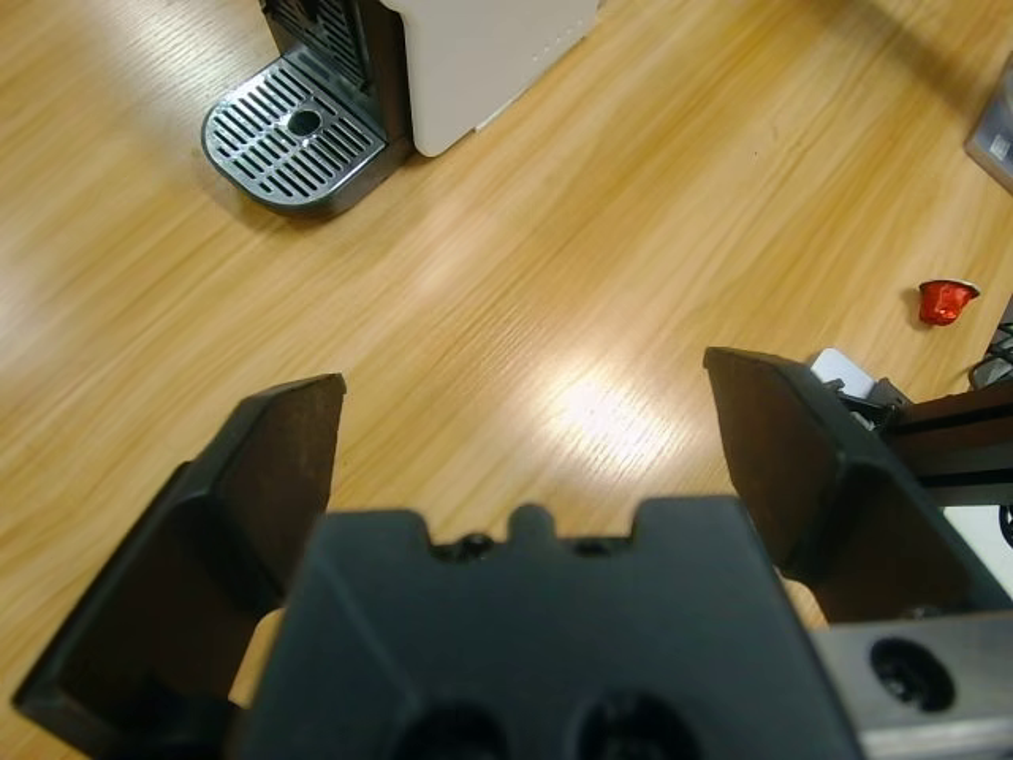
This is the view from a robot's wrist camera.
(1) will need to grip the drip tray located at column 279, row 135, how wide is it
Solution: 8.4 centimeters
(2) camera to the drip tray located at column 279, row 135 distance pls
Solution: 26.3 centimeters
